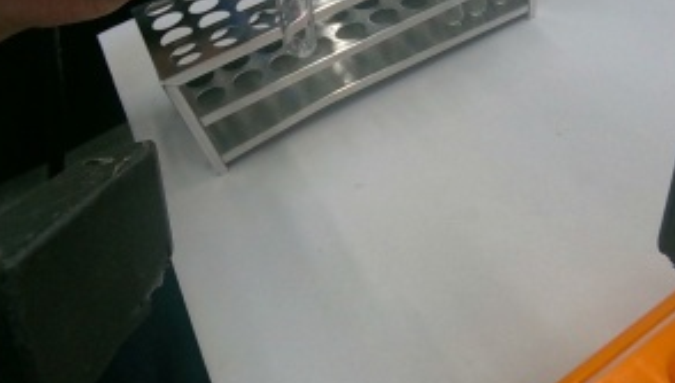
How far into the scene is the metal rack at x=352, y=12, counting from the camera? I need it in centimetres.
30.1 centimetres from the camera.
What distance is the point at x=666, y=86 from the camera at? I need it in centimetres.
Depth: 26.5 centimetres.
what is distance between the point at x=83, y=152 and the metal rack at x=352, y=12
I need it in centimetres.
Approximately 130.6 centimetres.
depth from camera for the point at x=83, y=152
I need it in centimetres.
140.6 centimetres or so.
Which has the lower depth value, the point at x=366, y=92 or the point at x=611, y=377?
Pretty sure it's the point at x=611, y=377.
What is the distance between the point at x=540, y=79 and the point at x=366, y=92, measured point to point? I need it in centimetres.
Close to 11.1 centimetres.
